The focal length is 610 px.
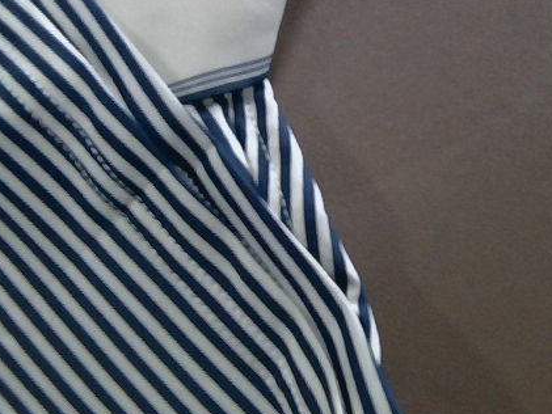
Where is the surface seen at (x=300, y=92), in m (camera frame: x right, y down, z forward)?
(0.007, -0.032, 0.170)

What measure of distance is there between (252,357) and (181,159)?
0.181ft

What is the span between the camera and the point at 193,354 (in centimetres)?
15.8

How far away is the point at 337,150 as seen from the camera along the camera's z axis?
0.17 m

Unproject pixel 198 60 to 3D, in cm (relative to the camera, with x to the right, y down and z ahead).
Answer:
(-2.1, -3.9, 16.4)

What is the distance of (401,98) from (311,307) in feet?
0.21

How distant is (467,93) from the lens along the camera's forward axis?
0.547 ft

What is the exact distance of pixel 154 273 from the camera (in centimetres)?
16.1

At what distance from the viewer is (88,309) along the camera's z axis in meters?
0.16

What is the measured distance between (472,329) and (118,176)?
10.2cm

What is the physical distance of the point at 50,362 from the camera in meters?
0.16

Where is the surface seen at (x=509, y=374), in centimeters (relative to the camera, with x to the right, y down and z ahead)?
(6.0, 4.3, 15.4)

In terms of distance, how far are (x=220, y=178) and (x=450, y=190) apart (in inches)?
2.43

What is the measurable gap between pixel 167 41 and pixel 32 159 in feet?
0.16

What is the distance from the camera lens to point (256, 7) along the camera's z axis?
0.16 meters

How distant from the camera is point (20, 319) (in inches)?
6.39

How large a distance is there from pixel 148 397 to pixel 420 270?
3.09 inches

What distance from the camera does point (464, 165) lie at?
6.44 inches
